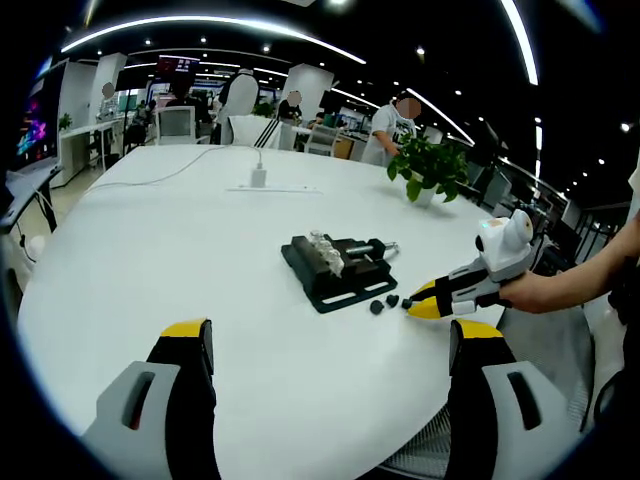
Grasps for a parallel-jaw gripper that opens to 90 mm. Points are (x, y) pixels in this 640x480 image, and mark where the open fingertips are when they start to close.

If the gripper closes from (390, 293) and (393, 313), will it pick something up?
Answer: Yes

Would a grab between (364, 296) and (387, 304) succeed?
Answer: No

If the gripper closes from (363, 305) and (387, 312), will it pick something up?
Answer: Yes

